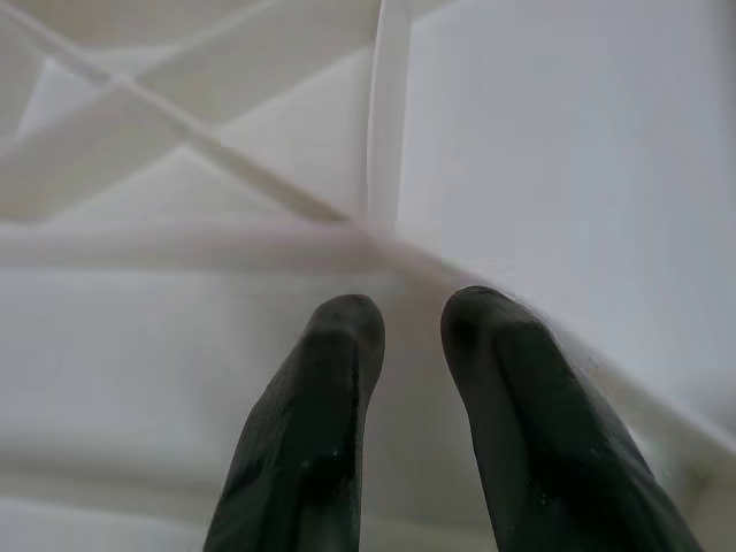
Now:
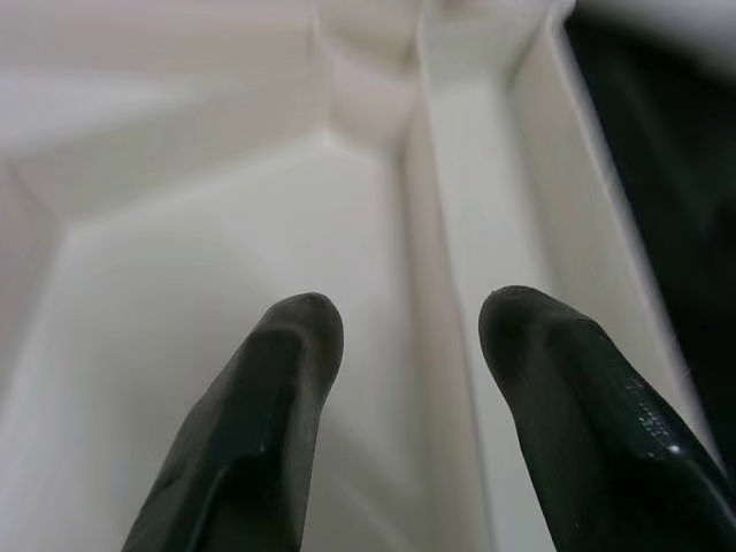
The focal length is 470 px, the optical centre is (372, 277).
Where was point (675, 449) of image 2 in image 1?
on the gripper
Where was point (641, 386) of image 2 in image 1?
on the gripper
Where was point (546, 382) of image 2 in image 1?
on the gripper
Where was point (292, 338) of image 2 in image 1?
on the gripper
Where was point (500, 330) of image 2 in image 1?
on the gripper
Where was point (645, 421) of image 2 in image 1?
on the gripper
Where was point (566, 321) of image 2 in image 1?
on the gripper
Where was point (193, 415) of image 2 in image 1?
on the gripper
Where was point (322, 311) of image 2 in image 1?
on the gripper
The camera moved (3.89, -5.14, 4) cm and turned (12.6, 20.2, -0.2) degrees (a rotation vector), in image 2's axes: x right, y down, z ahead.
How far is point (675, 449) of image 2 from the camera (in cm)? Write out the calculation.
In image 1: it moves with the camera, so can't triangulate
Depth ≈ 5.6 cm
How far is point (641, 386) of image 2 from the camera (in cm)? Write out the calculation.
In image 1: it moves with the camera, so can't triangulate
Depth ≈ 6.3 cm
